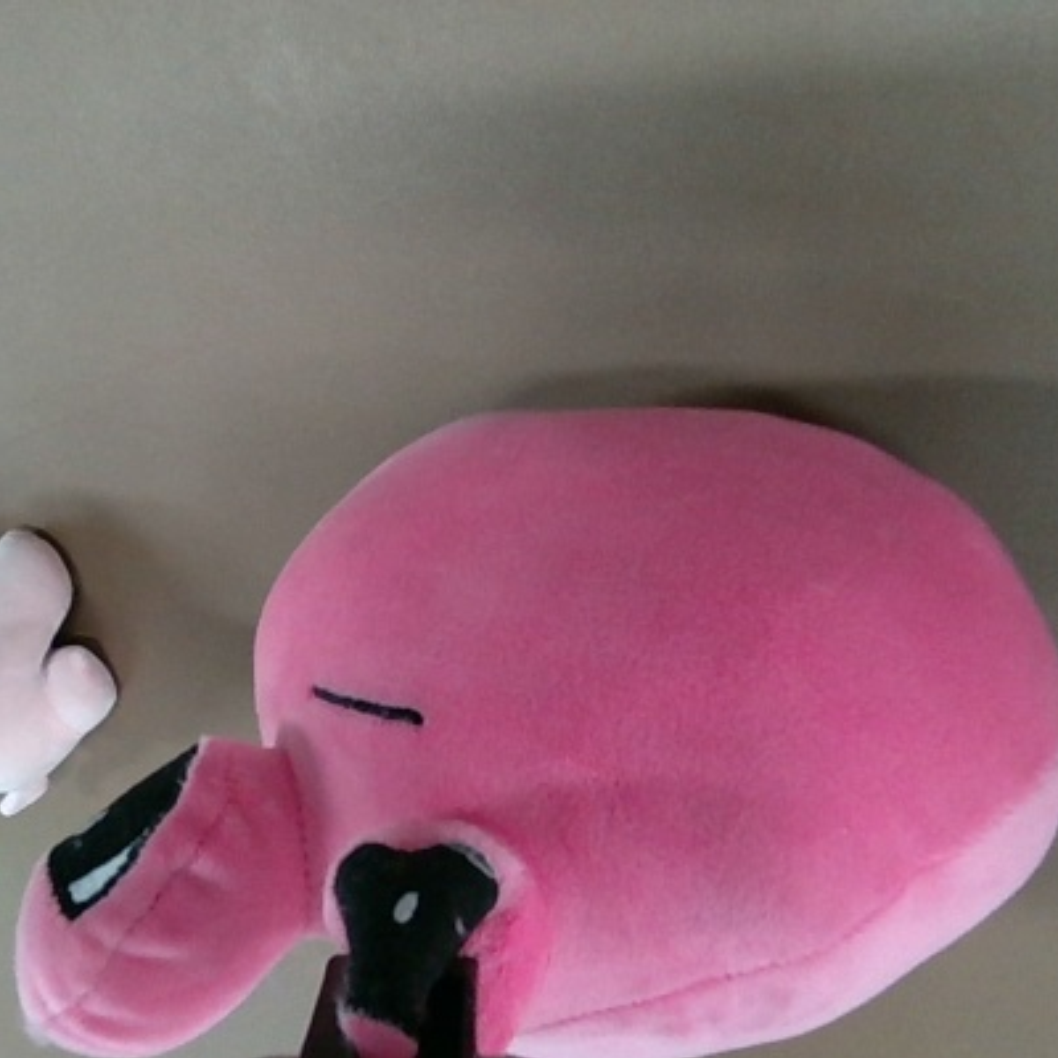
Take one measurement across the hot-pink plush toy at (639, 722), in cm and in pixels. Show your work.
Real size ~ 21.5 cm
Opposite edges: (67, 1045), (984, 528)
Size in pixels = sqrt((984 - 67)**2 + (1045 - 528)**2) = 1053 px
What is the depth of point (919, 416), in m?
0.265
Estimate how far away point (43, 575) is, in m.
0.438
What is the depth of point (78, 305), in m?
0.385
